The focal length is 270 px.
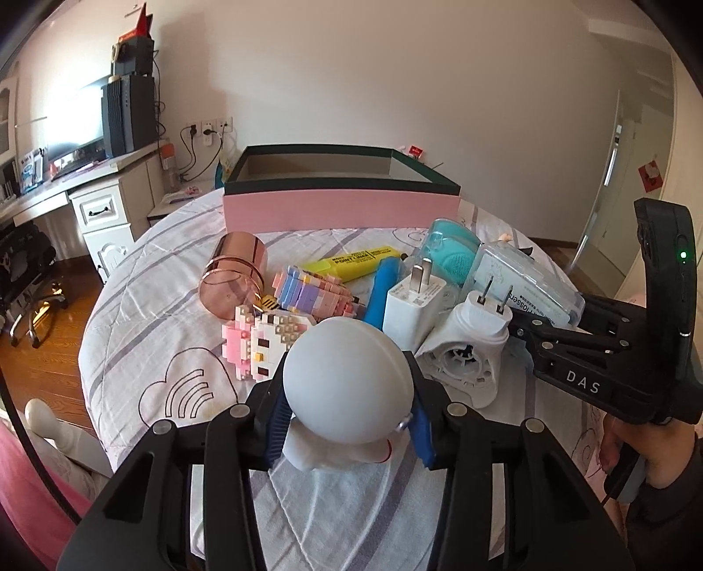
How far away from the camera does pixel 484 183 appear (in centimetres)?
164.8

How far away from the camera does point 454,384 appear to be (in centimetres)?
14.7

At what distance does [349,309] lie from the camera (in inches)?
6.37

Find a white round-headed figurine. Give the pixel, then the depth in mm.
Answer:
(347, 393), 78 mm

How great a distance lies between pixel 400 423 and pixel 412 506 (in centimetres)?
5.5

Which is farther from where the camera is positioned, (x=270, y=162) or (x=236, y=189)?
(x=270, y=162)

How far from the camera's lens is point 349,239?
11.05 inches

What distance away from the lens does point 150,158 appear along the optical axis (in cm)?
88.6

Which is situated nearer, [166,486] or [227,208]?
[166,486]

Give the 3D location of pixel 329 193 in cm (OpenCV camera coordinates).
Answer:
(-1.6, -10.0, 27.1)

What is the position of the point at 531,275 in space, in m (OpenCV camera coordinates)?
(0.122, -0.009, 0.147)

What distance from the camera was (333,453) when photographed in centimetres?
8.9

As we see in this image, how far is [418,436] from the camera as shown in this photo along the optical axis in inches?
2.98

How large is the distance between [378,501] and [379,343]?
0.256 ft

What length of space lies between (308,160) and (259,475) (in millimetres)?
477

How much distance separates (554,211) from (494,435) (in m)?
2.84

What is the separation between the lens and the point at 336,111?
1198 mm

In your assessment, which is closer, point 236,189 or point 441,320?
point 441,320
